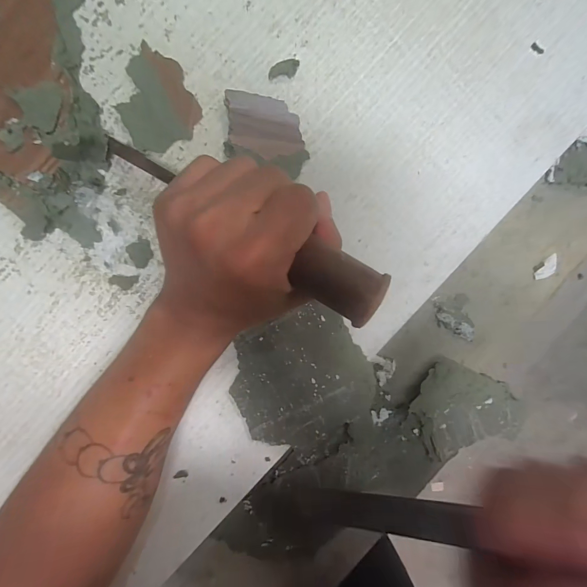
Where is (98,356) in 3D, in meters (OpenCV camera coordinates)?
(-0.160, 0.052, 0.266)

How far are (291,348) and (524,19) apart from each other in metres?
0.325

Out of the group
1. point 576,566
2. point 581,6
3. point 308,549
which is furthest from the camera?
point 308,549

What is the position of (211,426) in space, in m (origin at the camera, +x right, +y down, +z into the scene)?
(-0.069, 0.113, 0.277)

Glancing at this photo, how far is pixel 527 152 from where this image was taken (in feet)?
0.894

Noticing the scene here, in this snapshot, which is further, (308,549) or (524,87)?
(308,549)

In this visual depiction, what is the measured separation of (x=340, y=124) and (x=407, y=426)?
295 millimetres

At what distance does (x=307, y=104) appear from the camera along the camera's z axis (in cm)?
25.6

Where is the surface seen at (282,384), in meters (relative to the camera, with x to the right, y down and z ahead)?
(-0.009, 0.076, 0.273)

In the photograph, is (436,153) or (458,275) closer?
(436,153)

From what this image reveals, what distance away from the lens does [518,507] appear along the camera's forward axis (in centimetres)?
16.7

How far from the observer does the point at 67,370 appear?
264mm

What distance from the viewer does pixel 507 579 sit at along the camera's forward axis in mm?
169

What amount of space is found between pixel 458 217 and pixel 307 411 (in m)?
0.207

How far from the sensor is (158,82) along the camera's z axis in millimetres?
245

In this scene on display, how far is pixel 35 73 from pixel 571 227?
1.613 ft

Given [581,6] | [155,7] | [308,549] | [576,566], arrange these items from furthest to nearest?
[308,549], [581,6], [155,7], [576,566]

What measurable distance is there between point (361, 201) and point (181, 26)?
0.189m

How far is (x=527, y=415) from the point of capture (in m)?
1.166

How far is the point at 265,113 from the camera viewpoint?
0.246 m

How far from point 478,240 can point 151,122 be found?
27.9 centimetres

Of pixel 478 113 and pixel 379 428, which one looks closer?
pixel 478 113

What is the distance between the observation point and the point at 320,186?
262 mm
